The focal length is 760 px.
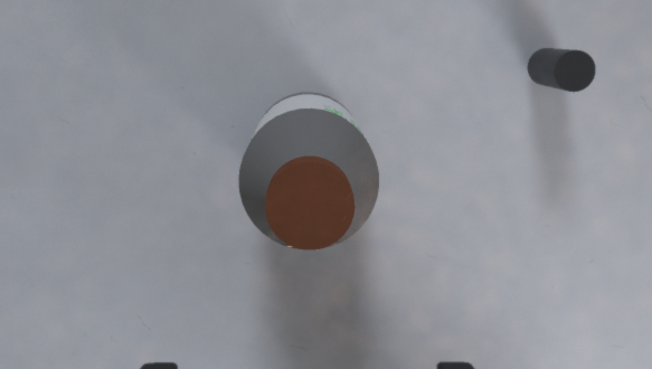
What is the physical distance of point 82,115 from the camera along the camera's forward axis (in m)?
0.378

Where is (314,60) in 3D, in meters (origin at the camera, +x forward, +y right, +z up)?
(0.376, -0.006, 0.061)

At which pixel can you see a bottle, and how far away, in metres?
[309,173], 0.250 metres

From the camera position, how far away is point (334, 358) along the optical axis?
0.408m

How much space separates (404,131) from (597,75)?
0.330ft

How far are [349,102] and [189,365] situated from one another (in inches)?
6.46

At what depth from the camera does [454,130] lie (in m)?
0.385

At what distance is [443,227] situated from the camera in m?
0.395

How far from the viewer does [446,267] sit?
0.399 meters

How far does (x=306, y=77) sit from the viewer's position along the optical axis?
37.7 cm

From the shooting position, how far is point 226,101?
378 millimetres

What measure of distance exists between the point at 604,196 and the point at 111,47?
26.1cm

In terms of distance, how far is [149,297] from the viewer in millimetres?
398

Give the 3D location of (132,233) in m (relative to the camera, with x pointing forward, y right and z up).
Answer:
(0.391, -0.100, -0.025)

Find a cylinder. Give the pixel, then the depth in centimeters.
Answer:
(561,68), 33.8 centimeters
